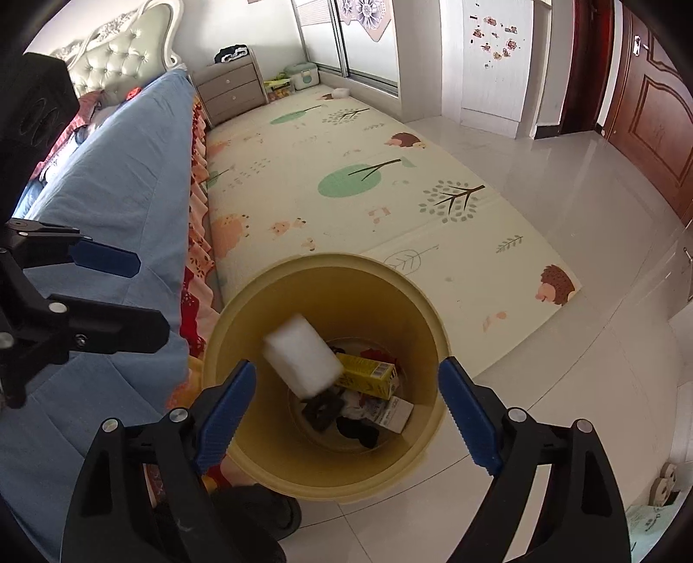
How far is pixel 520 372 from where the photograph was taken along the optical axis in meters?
0.453

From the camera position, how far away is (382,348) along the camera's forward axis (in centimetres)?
47.8

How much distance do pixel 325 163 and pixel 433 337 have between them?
2.625 feet

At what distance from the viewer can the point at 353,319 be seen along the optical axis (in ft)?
1.441

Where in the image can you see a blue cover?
(108,195)

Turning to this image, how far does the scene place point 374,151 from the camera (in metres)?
0.868

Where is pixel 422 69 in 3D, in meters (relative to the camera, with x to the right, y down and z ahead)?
(0.323, -0.933, 0.791)

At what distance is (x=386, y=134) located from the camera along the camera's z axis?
0.932m

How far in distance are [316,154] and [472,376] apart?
2.917 ft

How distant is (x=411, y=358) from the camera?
38.2cm

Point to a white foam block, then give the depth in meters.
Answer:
(303,362), 0.305 meters

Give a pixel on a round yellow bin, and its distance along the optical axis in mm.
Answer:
[368,303], 379 mm

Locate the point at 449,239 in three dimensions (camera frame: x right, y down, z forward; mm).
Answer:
(266, -131, 633)

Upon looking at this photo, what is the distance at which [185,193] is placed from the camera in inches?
21.32

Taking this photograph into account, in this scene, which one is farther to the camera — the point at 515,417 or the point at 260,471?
the point at 260,471

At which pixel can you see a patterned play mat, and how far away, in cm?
(347, 195), 76.2 cm

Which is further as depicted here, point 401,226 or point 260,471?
point 401,226

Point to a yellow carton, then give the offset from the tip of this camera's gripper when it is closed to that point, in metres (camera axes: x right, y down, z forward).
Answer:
(368, 375), offset (0.035, 0.092, 0.265)

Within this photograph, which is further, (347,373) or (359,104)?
(359,104)

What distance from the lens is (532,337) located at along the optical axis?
481 millimetres

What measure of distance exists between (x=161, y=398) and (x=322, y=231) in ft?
1.900

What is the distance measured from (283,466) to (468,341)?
1.389 feet
